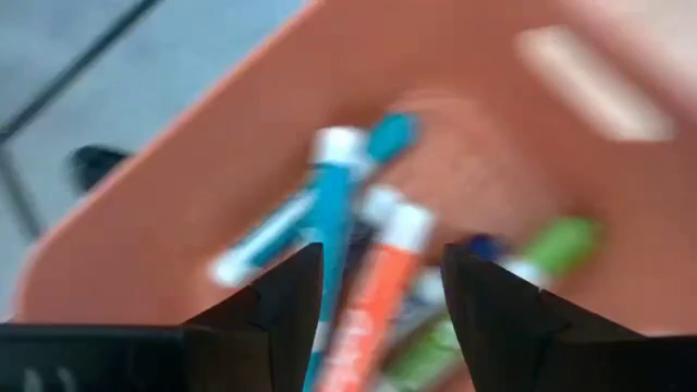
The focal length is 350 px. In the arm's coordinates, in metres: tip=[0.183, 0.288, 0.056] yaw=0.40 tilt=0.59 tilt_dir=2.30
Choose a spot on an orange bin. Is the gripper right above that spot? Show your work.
Orange bin: pixel (197, 185)
Going straight down, the gripper lands at: (396, 263)
Gap right in the picture ≈ -0.073 m
Gap up in the picture ≈ 0.030 m
Picture right, in the arm's axes = (cos(yaw), sin(yaw)) = (cos(0.40), sin(0.40)) = (0.921, 0.389)
Picture up, in the arm's axes = (-sin(yaw), cos(yaw)) = (-0.389, 0.921)
Move = gap right × picture right + gap up × picture up = -0.073 × (0.921, 0.389) + 0.030 × (-0.389, 0.921) = (-0.079, -0.001) m
Goal = tip + move = (0.183, 0.288) + (-0.079, -0.001) = (0.104, 0.287) m
Length of the move = √((-0.079)² + (-0.001)²) = 0.079 m
Lined up (within 0.02 m)? 0.079 ≥ 0.02, so no
